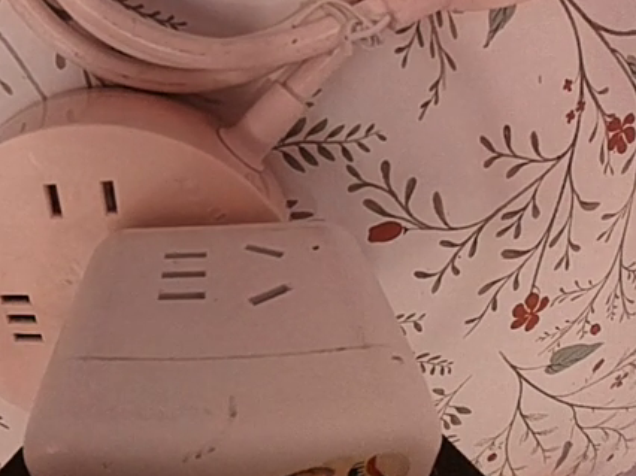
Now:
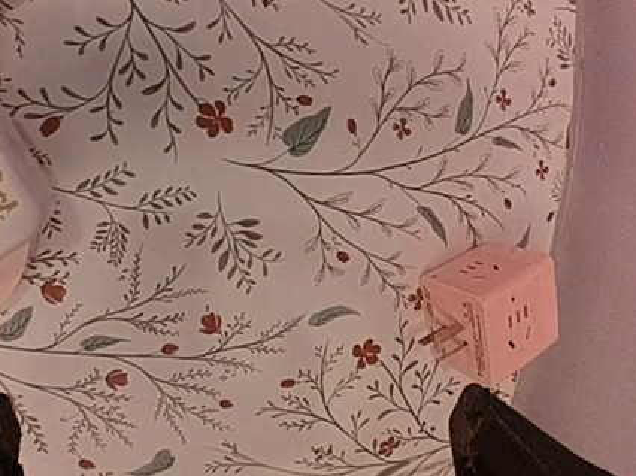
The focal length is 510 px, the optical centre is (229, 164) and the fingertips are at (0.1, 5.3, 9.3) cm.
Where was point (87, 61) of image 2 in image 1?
[484, 180]
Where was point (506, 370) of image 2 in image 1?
out of view
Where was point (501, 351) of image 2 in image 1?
out of view
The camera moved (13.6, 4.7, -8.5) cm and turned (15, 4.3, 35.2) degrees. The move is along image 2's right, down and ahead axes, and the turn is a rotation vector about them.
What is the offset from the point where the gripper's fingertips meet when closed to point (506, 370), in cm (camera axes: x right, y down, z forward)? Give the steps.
Match in image 1: out of view, so can't triangulate
Depth by eye ≈ 23.7 cm
Right of the camera ≈ 15.3 cm
Down from the camera ≈ 11.4 cm
Offset = (right, down, depth) - fingertips = (15.3, 11.4, 23.7) - (0.1, 5.3, 9.3) = (15.2, 6.1, 14.4) cm
Between the fingers? no
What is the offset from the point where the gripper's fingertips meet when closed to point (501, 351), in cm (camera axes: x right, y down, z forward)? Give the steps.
Match in image 1: out of view, so can't triangulate
Depth by eye ≈ 23.5 cm
Right of the camera ≈ 14.7 cm
Down from the camera ≈ 10.1 cm
Offset = (right, down, depth) - fingertips = (14.7, 10.1, 23.5) - (0.1, 5.3, 9.3) = (14.6, 4.8, 14.2) cm
Between the fingers? no
